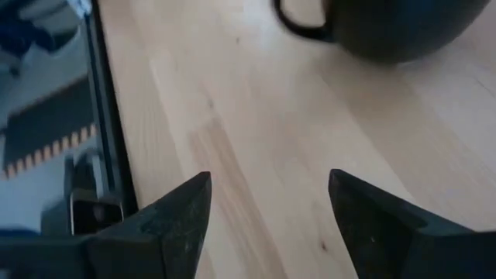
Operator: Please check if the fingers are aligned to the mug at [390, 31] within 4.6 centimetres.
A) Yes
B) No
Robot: B
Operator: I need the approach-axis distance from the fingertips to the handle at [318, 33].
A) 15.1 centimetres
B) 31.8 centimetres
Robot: A
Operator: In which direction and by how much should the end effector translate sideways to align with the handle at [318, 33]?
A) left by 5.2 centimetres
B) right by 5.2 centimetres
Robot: B
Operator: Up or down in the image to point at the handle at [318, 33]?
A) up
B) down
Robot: A
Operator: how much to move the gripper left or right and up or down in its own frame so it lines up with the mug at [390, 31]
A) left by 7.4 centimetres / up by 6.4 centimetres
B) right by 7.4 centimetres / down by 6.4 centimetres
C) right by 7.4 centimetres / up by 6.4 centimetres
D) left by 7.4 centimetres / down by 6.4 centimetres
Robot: C
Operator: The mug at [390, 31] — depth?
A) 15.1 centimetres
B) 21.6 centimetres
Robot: A
